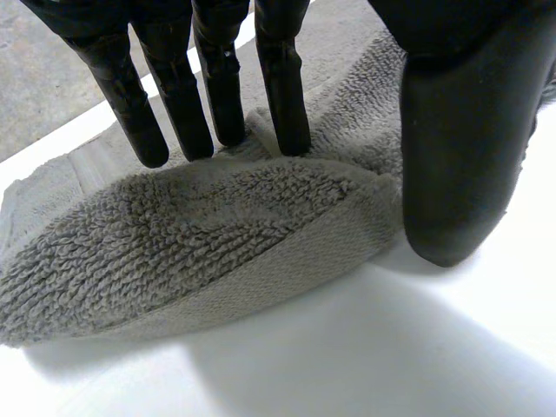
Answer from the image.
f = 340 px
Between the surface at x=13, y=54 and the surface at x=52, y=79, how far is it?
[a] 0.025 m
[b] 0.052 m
b
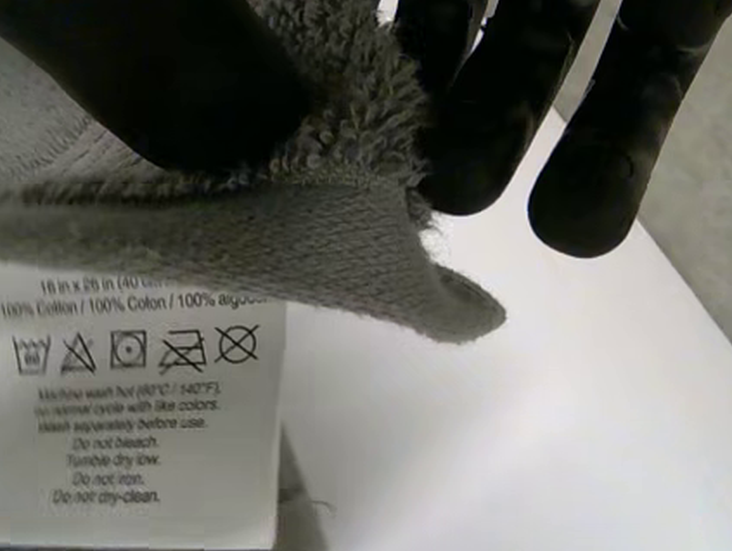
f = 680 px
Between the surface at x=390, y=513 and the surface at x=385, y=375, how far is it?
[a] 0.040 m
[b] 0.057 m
b
